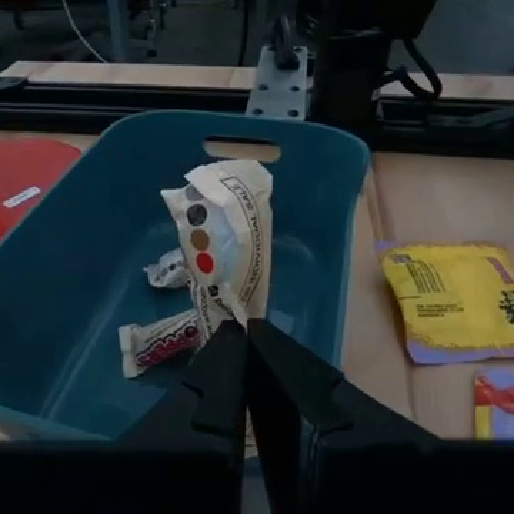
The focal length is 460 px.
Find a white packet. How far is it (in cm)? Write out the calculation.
Location: (219, 207)
Endpoints: (186, 258), (269, 234)
Size in the image = √((269 − 186)² + (258 − 234)²) = 86 px
Physical size ≈ 2.0 cm
Distance from the camera = focal length × physical size ÷ size in the image = 460 × 2.0 ÷ 86 = 10.7 cm
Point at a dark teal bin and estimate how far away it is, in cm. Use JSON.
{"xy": [19, 347], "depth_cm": 20.1}
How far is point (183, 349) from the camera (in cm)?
22.6
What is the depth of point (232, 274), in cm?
10.6
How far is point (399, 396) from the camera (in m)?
0.218
